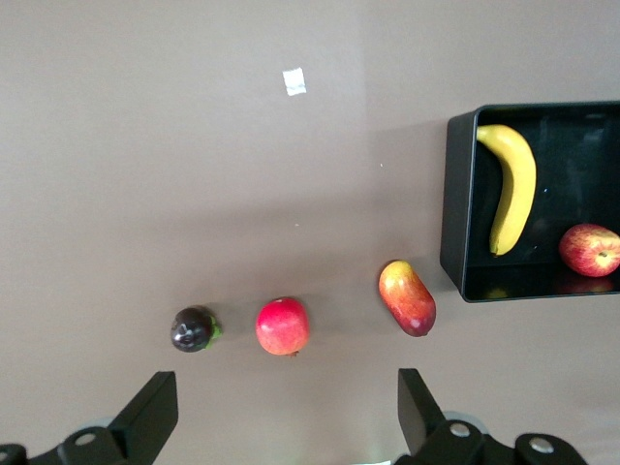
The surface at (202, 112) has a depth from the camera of 49.0 centimetres.
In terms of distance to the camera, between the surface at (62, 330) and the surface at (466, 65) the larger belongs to the surface at (62, 330).
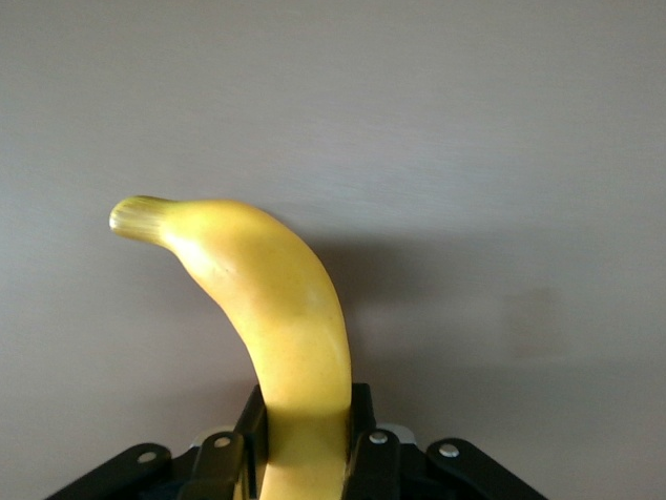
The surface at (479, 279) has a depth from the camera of 17.0 centimetres.
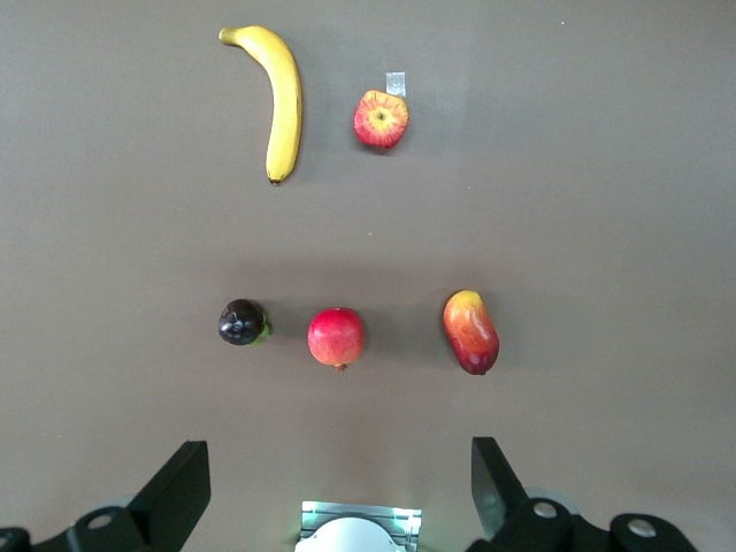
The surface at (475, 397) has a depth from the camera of 68.1 centimetres.
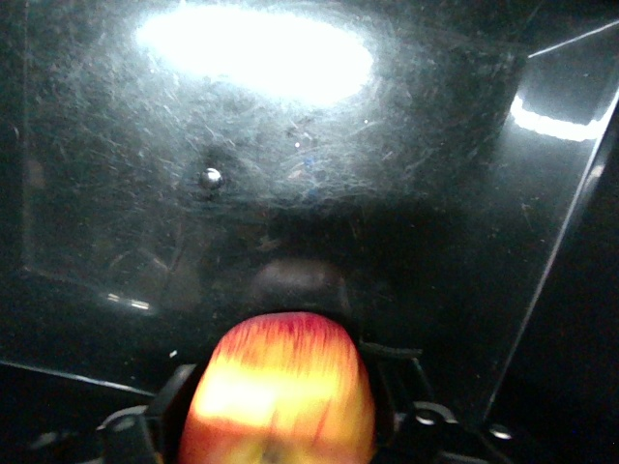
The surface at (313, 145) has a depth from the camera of 15.3 centimetres.
